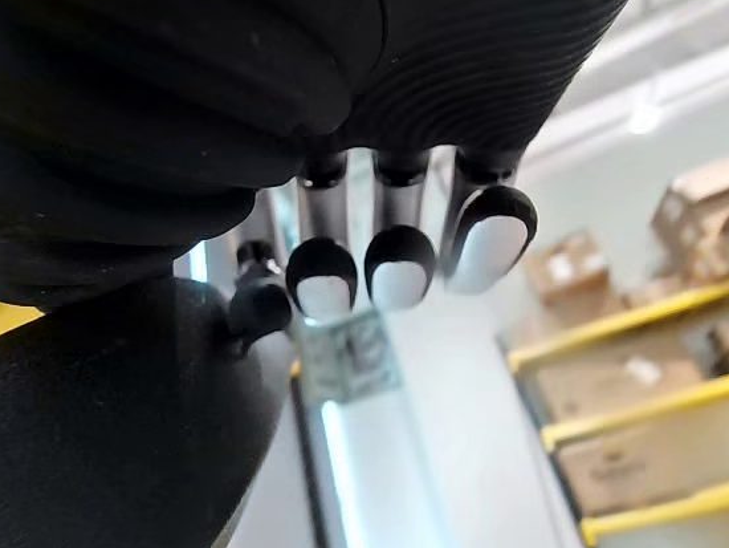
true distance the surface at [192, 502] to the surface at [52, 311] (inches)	2.4
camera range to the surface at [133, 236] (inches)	2.7
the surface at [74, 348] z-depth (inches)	3.5
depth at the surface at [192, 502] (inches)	3.5
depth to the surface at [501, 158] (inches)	3.8
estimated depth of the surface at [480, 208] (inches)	4.1
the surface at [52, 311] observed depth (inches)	3.8
